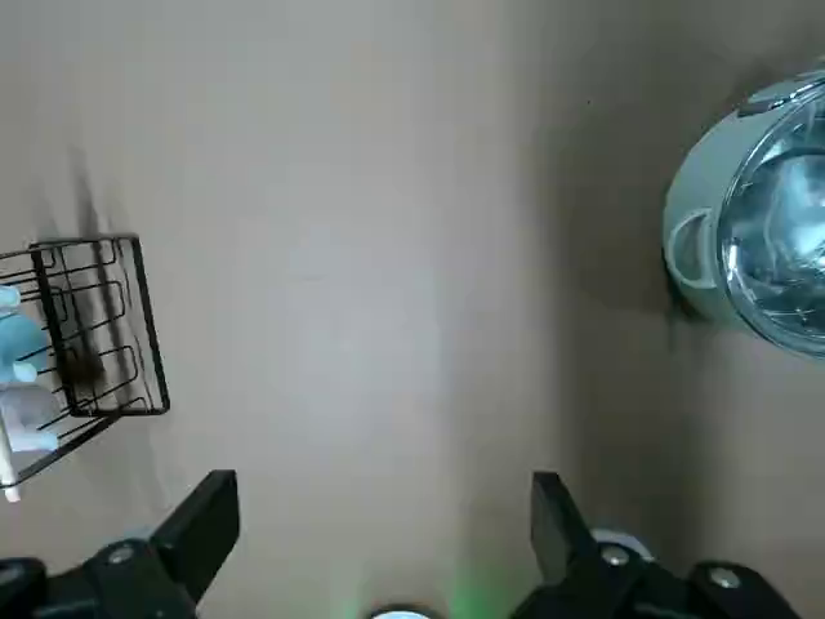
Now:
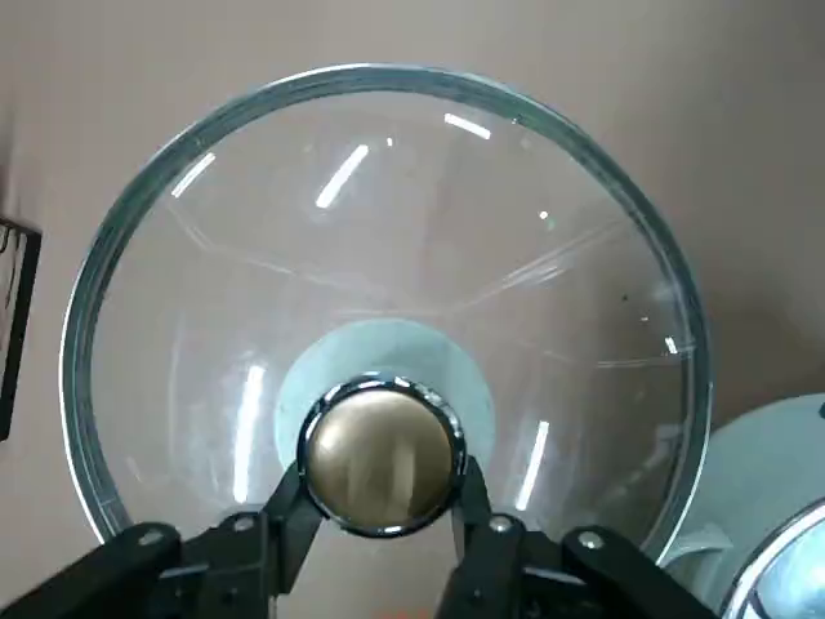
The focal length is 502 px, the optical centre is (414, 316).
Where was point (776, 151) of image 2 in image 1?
out of view
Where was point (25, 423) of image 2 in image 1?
[180, 389]
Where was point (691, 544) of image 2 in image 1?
[690, 218]
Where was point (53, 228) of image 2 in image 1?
[146, 228]
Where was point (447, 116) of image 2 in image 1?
out of view
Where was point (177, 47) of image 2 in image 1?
[193, 46]
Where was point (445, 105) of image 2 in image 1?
out of view
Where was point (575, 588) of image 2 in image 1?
on the gripper
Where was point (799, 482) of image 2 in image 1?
[738, 150]
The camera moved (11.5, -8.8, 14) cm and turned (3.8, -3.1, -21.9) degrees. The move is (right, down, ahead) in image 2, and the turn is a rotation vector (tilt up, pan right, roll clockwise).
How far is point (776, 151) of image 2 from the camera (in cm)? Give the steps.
Match in image 1: out of view, so can't triangulate
Depth ~ 35.3 cm
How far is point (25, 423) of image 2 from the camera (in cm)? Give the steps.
Match in image 1: (180, 389)
Lens distortion: small
Corrected for the turn = (180, 389) rotated by (-3.8, 3.1, 21.9) degrees = (194, 334)
Disparity in x = 194 - 25 = 169 px
Pixels from centre = 194 - 414 = -220 px
Depth = (focal length * move right - pixels from centre * move ahead) / disparity = (502 * 11.5 - (-220) * 14) / 169 = (5773 - (-3080)) / 169 = 8853 / 169 = 52.4 cm
